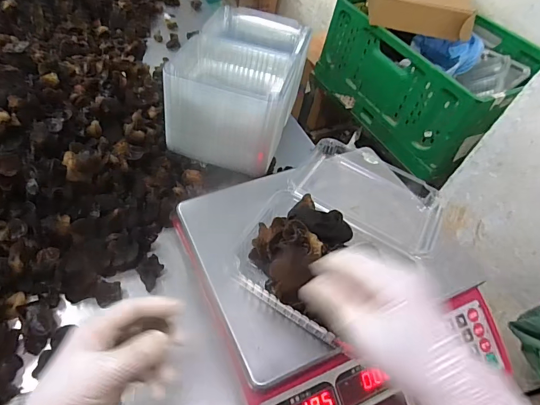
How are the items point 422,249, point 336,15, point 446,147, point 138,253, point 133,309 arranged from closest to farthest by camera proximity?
point 133,309, point 422,249, point 138,253, point 446,147, point 336,15

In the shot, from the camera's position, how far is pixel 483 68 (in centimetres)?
121.2

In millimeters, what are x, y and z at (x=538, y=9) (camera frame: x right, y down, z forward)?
(758, -556, 1137)

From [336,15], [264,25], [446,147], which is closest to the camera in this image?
[264,25]

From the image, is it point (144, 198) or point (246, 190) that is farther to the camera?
point (144, 198)

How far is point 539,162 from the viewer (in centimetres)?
84.7

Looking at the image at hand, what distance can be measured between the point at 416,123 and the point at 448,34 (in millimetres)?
256

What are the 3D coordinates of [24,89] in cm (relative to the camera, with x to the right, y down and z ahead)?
(-36.8, -16.9, 50.5)

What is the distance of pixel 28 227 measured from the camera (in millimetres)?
459

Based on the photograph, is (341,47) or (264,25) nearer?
(264,25)

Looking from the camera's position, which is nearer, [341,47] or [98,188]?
[98,188]

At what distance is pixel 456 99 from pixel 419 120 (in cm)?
12.7

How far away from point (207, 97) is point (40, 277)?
12.65 inches

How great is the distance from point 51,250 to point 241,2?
6.303 feet

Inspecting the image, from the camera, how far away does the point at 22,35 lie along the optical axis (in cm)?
72.5

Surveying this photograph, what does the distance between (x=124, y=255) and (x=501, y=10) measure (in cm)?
135.1

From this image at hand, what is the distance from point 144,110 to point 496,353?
60.0 centimetres

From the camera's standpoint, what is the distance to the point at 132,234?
1.615 ft

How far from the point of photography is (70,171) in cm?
47.4

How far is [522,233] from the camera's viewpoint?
3.053 feet

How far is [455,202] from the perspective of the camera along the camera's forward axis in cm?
104.3

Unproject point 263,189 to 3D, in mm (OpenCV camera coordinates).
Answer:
(-10, -17, 454)

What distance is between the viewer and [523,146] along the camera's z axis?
863 millimetres
